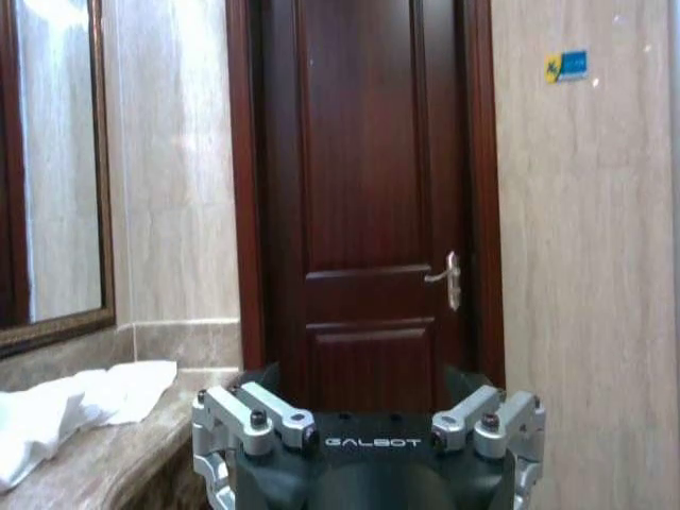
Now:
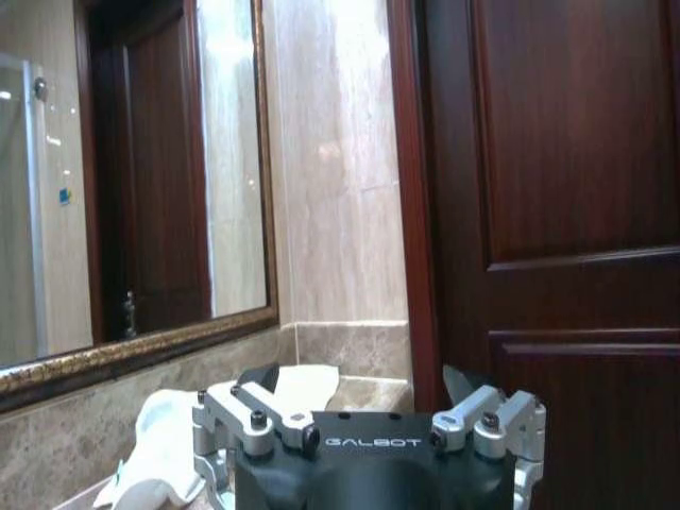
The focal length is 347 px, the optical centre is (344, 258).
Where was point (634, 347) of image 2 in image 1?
[396, 333]
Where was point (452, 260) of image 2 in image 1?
[279, 269]
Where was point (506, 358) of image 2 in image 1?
[318, 345]
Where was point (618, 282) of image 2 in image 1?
[389, 288]
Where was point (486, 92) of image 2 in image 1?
[307, 139]
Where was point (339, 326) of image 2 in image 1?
[178, 325]
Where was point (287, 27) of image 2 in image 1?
[130, 38]
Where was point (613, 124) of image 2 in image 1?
[388, 179]
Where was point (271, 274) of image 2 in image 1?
[107, 277]
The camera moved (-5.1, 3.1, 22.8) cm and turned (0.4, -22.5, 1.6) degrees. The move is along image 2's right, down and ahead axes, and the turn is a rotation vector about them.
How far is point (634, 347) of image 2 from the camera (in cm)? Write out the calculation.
Same point in image 1: (396, 333)
Lens distortion: small, but non-square pixels can throw off triangulation
Depth ≈ 79.9 cm
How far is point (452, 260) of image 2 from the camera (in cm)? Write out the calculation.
Same point in image 1: (279, 269)
Lens distortion: small
Without the rotation = (279, 269) rotated by (-0.4, 22.5, -1.6) degrees = (417, 271)
Parallax in x = 417 − 452 = -35 px
Pixels from centre = 417 − 344 = 73 px
Depth = (focal length × move right − pixels from centre × move ahead) ÷ parallax = (347 × (-5.1) − 73 × 22.8) ÷ (-35) = (-1769.7 − 1664.4) ÷ (-35) = -3434.1 ÷ (-35) = 98.1 cm
